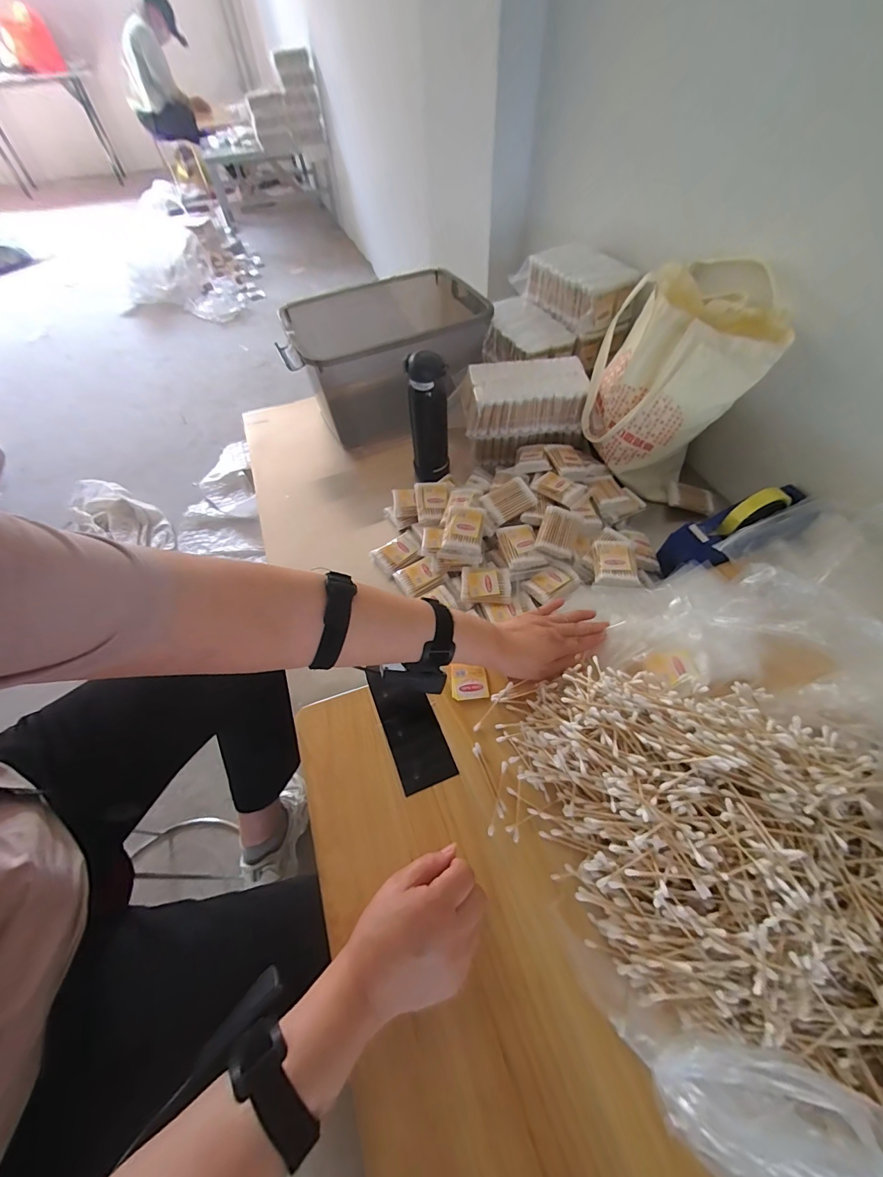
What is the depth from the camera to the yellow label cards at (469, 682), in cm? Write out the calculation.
Edge pixels: (450, 683), (489, 683)
Actual size across the line of sight ≈ 4.8 cm
Apparent size = 489 - 450 = 39 px
Focal length ≈ 420 px
Distance = focal length × actual size / apparent size = 420 × 4.8 / 39 = 51.7 cm
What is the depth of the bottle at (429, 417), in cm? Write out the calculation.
Edge pixels: (424, 350), (435, 482)
Actual size across the line of sight ≈ 23.4 cm
Apparent size = √((435 - 424)² + (482 - 350)²) = 132 px
Distance = focal length × actual size / apparent size = 420 × 23.4 / 132 = 74.5 cm
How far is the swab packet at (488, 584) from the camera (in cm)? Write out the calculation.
Edge pixels: (460, 586), (511, 586)
Actual size across the line of sight ≈ 7.7 cm
Apparent size = 511 - 460 = 51 px
Distance = focal length × actual size / apparent size = 420 × 7.7 / 51 = 63.4 cm
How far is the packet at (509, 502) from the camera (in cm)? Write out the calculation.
Edge pixels: (487, 514), (528, 486)
Actual size across the line of sight ≈ 8.1 cm
Apparent size = √((528 - 487)² + (514 - 486)²) = 50 px
Distance = focal length × actual size / apparent size = 420 × 8.1 / 50 = 68.0 cm
